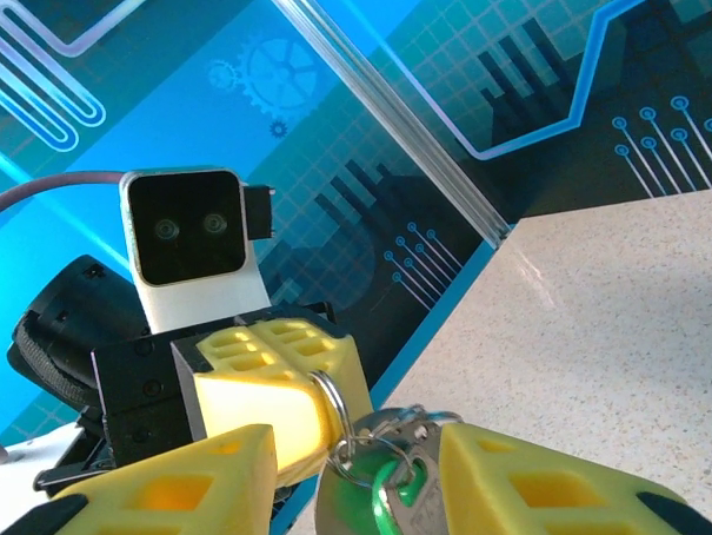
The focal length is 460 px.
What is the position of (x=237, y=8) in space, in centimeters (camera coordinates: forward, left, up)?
(76.0, 19.7, 42.7)

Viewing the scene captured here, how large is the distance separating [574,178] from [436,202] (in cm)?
26.3

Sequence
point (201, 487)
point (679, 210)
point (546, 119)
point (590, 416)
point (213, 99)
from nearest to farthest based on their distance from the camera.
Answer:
point (201, 487)
point (590, 416)
point (679, 210)
point (546, 119)
point (213, 99)

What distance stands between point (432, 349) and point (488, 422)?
0.221 meters

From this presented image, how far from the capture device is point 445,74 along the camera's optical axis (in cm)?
72.4

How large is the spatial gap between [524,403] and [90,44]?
30.69 inches

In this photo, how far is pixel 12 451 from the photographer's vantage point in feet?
0.959

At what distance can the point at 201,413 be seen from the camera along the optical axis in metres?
0.128

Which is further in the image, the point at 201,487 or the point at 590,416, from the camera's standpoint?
the point at 590,416

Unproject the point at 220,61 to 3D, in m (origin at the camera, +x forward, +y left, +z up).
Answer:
(0.751, 0.221, 0.335)

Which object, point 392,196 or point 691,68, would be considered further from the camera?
point 392,196

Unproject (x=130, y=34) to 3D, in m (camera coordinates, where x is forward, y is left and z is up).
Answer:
(0.697, 0.345, 0.355)

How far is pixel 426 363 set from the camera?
29.40 inches

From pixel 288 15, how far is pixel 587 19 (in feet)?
1.598

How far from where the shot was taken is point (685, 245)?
0.532 m

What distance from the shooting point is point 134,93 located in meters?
0.699

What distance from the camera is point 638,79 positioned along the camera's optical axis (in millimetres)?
530

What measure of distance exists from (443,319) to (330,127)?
39.6 cm

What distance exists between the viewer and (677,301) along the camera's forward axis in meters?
0.486

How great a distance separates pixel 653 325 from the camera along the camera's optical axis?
0.484m

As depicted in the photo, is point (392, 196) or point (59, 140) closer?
point (59, 140)

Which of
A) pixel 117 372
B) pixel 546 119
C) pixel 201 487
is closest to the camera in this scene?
pixel 201 487

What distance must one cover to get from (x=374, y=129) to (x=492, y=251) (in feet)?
1.061
